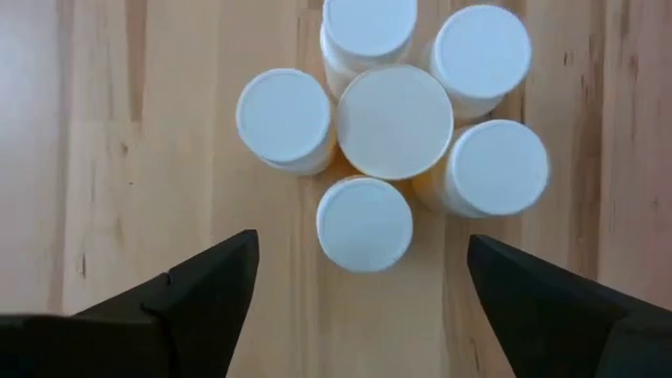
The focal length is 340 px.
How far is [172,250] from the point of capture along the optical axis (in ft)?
0.650

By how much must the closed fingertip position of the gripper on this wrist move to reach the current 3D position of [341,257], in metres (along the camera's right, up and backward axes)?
(-0.009, -0.005, -0.016)

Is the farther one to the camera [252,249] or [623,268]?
[623,268]

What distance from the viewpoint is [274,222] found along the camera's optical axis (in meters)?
0.197

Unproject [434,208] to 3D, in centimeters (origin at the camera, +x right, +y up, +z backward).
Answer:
(5.1, -0.9, -18.1)

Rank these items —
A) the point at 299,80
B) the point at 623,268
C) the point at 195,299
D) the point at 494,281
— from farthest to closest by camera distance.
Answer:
1. the point at 623,268
2. the point at 299,80
3. the point at 494,281
4. the point at 195,299

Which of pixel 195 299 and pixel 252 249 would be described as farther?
pixel 252 249

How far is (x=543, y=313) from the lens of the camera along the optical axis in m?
0.075

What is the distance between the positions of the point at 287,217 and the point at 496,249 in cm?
12.7

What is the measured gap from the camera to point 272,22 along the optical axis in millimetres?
198

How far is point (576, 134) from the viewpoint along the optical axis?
0.192m

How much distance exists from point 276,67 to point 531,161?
0.143 m

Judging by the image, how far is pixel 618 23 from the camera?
0.629 feet

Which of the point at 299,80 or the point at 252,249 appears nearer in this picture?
the point at 252,249

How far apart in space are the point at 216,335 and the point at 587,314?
0.077 metres

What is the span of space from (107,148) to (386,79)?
17.1 centimetres

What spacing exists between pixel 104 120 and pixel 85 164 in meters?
0.029

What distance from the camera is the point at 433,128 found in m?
0.129

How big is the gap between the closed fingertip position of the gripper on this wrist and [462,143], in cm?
5.4

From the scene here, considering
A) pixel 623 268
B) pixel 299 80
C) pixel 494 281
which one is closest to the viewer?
pixel 494 281

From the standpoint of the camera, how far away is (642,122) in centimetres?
19.1

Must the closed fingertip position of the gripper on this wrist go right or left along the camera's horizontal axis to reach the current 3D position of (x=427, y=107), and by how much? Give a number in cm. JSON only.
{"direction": "right", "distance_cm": 2.4}

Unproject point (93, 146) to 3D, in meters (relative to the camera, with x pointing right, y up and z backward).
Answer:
(-0.145, 0.027, -0.200)

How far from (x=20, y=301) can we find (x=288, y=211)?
0.169 metres

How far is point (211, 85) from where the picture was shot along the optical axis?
19.8cm

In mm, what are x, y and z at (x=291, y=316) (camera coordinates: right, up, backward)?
(-27, -72, -196)

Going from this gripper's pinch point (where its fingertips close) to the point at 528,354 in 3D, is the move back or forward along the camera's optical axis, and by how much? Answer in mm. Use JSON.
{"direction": "back", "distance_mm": 30}
